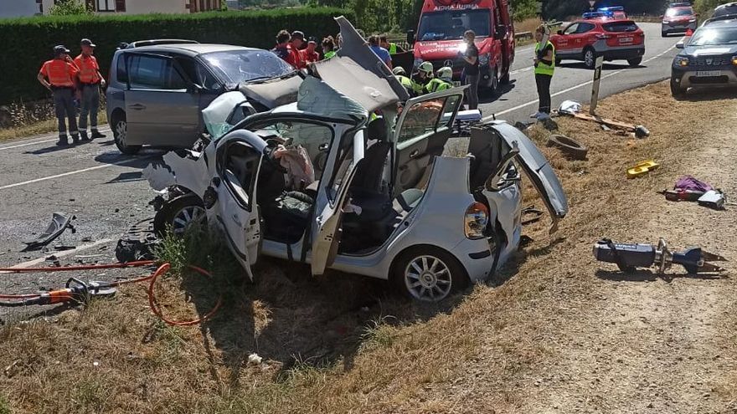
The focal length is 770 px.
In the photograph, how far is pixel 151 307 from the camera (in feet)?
21.2

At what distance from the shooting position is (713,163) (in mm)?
9797

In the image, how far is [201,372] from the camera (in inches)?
235

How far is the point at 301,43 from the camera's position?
15711mm

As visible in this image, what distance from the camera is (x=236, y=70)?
11.2 m

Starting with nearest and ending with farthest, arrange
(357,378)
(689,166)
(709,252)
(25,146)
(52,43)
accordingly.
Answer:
(357,378) < (709,252) < (689,166) < (25,146) < (52,43)

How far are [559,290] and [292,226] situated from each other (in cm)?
240

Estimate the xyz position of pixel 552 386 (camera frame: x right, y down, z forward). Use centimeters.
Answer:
(113, 110, 471)

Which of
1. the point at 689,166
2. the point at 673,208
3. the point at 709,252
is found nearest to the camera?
the point at 709,252

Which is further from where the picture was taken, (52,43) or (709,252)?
(52,43)

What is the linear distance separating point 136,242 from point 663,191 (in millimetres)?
5613

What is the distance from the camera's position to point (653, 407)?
14.6 ft

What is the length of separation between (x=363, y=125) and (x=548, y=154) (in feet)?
18.4

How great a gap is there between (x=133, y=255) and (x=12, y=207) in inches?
119

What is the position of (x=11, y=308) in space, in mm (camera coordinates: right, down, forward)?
(-2945, 835, 6340)

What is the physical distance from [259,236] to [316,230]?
1.73 feet

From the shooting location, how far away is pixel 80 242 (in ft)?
26.3

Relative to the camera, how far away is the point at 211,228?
710cm

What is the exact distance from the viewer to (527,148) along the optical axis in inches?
289

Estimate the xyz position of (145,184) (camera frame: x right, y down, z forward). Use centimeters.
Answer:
(-304, -31, 1046)

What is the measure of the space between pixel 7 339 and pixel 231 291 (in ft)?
6.15

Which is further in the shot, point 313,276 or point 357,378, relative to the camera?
point 313,276

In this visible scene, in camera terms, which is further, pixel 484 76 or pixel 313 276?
pixel 484 76
